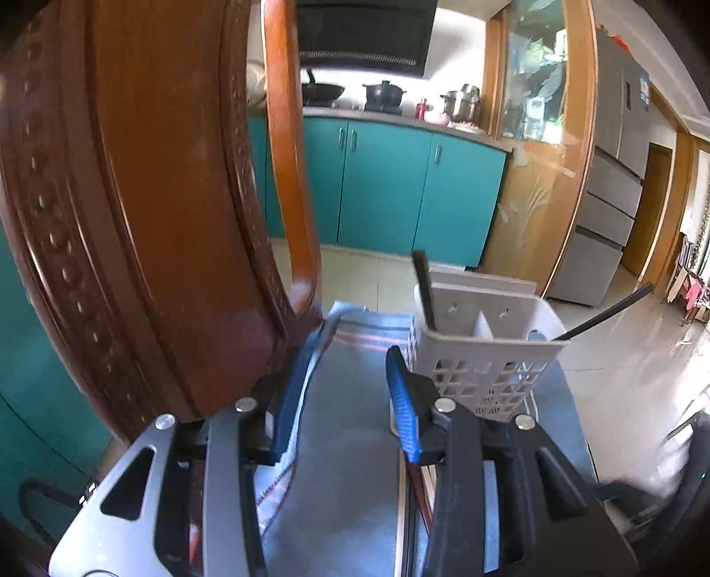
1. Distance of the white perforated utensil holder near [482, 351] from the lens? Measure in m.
0.188 meters.
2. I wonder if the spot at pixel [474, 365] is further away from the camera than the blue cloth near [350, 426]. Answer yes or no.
No.
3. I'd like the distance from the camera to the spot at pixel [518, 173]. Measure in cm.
110.1 centimeters.
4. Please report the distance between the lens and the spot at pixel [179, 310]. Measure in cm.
12.8 centimeters.
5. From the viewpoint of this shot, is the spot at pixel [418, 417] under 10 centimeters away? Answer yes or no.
Yes.
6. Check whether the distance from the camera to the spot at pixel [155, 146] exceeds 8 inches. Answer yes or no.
No.
